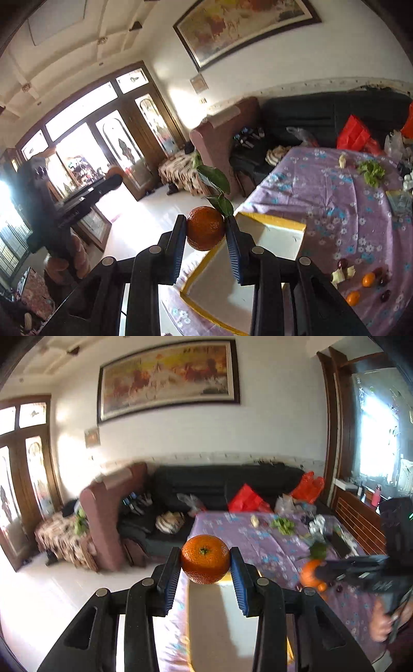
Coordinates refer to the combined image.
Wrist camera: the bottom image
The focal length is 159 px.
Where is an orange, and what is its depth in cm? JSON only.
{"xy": [205, 562], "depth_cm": 11.3}
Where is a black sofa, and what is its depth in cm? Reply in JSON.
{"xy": [219, 488], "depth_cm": 167.0}
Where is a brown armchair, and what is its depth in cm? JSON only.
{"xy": [108, 516], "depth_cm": 116.8}
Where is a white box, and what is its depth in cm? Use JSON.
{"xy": [219, 614], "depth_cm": 36.3}
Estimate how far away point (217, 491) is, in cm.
167.4
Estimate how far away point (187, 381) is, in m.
1.393
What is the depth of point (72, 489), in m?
2.112
